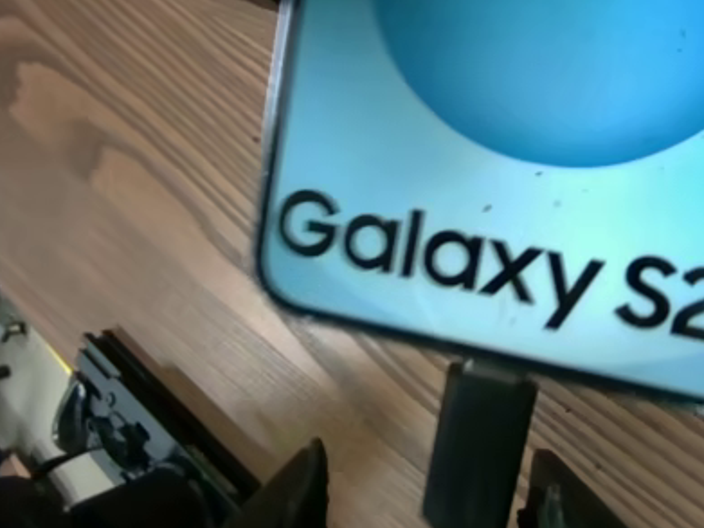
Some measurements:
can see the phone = Yes.
